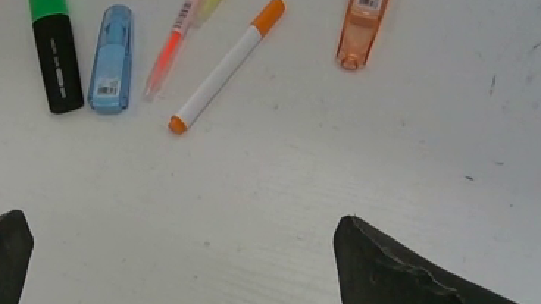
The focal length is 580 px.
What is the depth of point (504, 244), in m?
0.331
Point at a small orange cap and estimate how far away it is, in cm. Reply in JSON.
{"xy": [271, 13], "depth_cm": 40.5}
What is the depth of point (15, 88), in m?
0.409
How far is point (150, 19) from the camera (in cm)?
42.1
